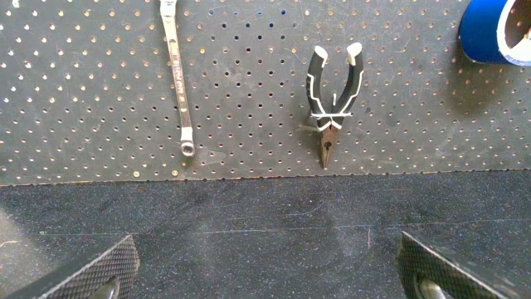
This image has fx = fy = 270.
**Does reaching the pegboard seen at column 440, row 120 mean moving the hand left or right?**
The pegboard seen at column 440, row 120? right.

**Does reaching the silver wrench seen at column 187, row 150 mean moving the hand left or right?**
The silver wrench seen at column 187, row 150? left.

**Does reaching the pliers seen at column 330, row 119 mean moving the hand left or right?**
The pliers seen at column 330, row 119? right.

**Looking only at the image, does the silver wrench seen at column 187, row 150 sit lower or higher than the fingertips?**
In the image, the silver wrench seen at column 187, row 150 appears higher than the fingertips.

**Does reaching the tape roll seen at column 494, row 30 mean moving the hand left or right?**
The tape roll seen at column 494, row 30? right.

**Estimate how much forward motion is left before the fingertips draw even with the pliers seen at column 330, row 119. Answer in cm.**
Looks like 22.8 centimetres.

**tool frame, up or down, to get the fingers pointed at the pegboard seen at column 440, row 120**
For pointing at the pegboard seen at column 440, row 120, the required vertical shift in the end effector's frame is down.

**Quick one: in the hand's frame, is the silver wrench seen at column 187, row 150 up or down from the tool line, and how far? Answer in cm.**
Move 8.0 centimetres down.

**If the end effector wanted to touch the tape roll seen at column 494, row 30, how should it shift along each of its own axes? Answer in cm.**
Move 21.6 centimetres right, 6.2 centimetres up and 23.1 centimetres forward.

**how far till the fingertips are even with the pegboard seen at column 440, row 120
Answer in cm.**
The pegboard seen at column 440, row 120 is 27.5 centimetres ahead.

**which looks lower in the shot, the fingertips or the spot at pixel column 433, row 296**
In the shot, the spot at pixel column 433, row 296 appears lower than the fingertips.

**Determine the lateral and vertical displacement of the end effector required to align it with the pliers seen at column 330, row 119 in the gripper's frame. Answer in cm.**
Aligning the claw with the pliers seen at column 330, row 119 in the gripper's frame takes 6.7 centimetres right and 3.2 centimetres down.

